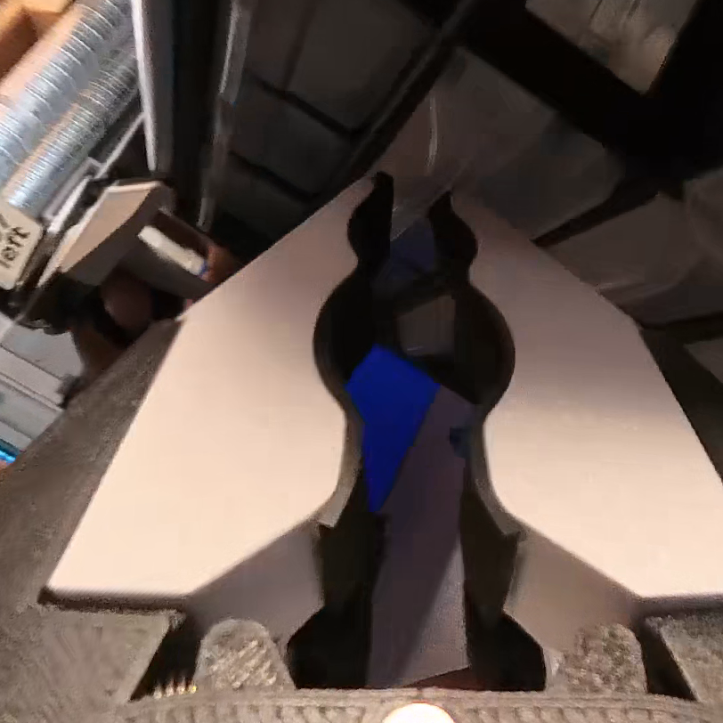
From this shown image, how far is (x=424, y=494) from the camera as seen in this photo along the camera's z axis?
480 millimetres

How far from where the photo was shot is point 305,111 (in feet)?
0.55

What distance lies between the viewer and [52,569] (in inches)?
2.83

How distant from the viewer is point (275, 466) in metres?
0.08

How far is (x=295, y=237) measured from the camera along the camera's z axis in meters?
0.11

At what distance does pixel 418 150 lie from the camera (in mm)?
155

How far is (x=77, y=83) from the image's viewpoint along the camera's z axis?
4858mm

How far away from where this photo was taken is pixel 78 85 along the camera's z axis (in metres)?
4.90
